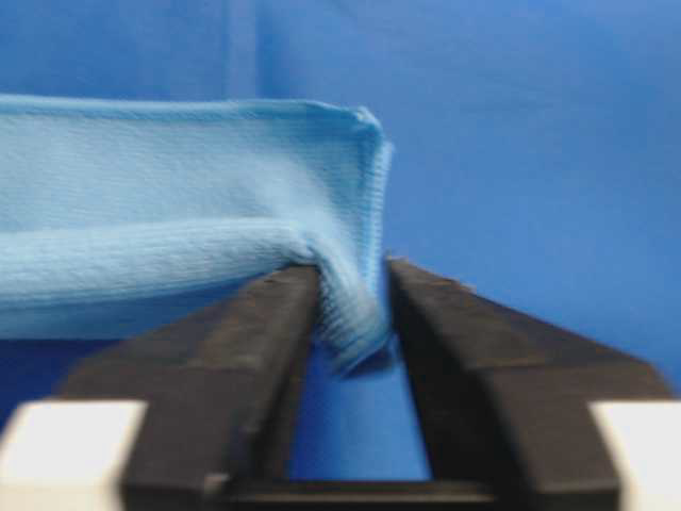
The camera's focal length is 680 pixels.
The point at (x=527, y=209) — depth?
[A] 35.4 cm
[B] 12.5 cm
[C] 25.0 cm
[D] 17.6 cm
Answer:
[C]
Who is nearer to the camera, the point at (x=17, y=384) or the point at (x=279, y=53)?
[A] the point at (x=17, y=384)
[B] the point at (x=279, y=53)
Answer:
[A]
At what distance from the camera does the point at (x=516, y=209) appear?
[A] 24.9 cm
[B] 37.9 cm
Answer:
[A]
Work out how far the point at (x=527, y=209) is from the point at (x=279, y=53).
[A] 7.1 cm
[B] 11.1 cm
Answer:
[B]
Let me know whether the point at (x=49, y=121) is farther from the camera than 30 cm.
[A] Yes
[B] No
Answer:
[B]
If I drew a straight line from the point at (x=516, y=209) to the point at (x=17, y=384), how long would it be?
[A] 17.6 cm
[B] 34.5 cm
Answer:
[A]
